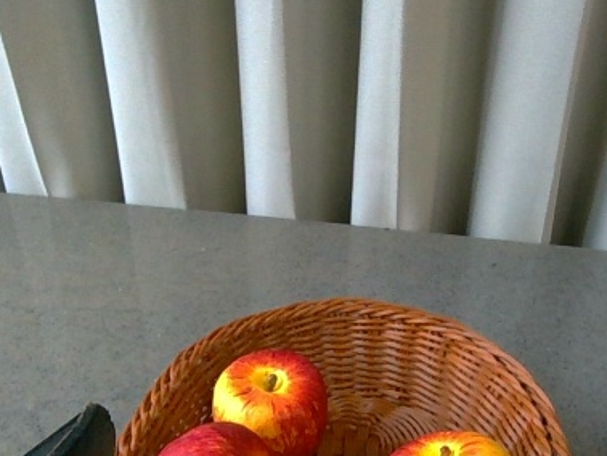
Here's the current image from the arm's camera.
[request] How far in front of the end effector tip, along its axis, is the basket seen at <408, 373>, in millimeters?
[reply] about 278 mm
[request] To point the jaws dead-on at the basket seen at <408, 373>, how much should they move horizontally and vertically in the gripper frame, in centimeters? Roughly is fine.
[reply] right by 6 cm; down by 20 cm
